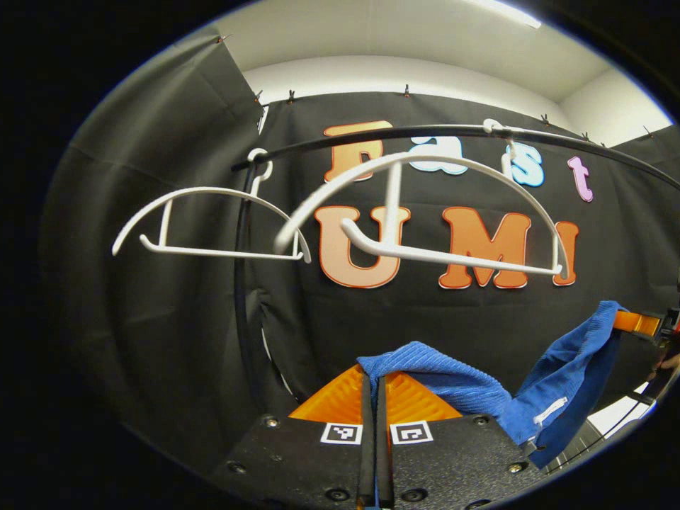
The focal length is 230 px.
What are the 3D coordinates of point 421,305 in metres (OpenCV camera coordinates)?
(0.264, 0.190, 0.688)

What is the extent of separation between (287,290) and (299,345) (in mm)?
250

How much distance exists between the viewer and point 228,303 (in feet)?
2.171

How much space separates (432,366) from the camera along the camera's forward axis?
108 millimetres

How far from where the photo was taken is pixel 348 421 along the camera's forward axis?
0.234 feet

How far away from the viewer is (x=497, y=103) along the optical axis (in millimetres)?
658

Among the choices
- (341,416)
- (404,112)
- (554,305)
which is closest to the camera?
(341,416)

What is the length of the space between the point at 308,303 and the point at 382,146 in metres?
0.702

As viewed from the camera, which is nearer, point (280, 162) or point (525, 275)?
point (525, 275)

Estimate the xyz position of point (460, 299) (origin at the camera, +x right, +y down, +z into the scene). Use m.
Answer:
(0.390, 0.170, 0.654)

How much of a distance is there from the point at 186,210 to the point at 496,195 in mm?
981

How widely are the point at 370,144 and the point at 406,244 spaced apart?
44.7 centimetres

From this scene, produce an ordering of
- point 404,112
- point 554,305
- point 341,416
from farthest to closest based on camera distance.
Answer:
1. point 404,112
2. point 554,305
3. point 341,416

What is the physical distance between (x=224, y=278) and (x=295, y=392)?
595mm

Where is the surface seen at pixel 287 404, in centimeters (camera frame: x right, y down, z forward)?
(-24.7, 67.9, 71.9)

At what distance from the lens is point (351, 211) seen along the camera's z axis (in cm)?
75.1

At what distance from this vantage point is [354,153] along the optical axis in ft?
2.496

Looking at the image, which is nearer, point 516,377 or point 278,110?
point 516,377

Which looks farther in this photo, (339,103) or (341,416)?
(339,103)

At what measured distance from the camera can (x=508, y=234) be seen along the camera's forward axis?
2.019ft

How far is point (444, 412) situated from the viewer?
0.226 ft

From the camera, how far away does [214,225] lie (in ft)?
2.038

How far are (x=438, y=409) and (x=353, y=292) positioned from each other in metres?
0.678
